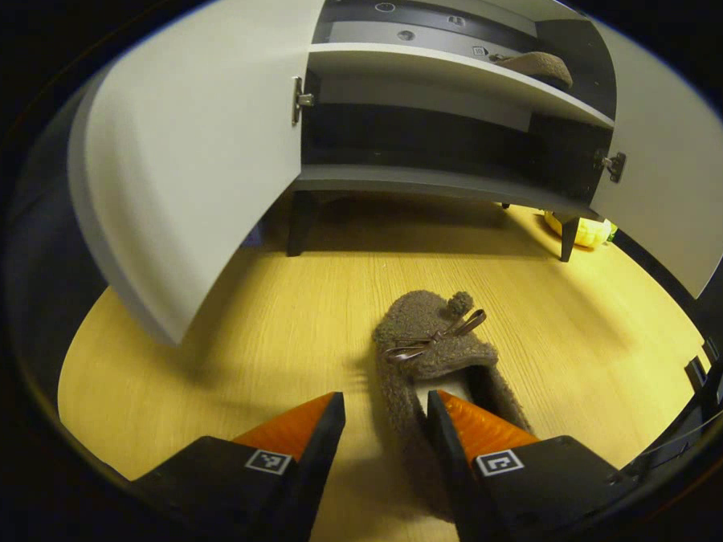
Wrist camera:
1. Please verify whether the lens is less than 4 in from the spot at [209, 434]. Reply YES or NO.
NO.
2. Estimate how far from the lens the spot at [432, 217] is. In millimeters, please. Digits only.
471
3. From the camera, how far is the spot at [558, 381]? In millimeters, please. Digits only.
179
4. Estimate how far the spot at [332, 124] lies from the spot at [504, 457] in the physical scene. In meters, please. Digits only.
0.588
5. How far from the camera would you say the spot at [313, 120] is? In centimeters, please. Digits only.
44.7
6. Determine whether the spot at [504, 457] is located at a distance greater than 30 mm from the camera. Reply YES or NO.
YES.
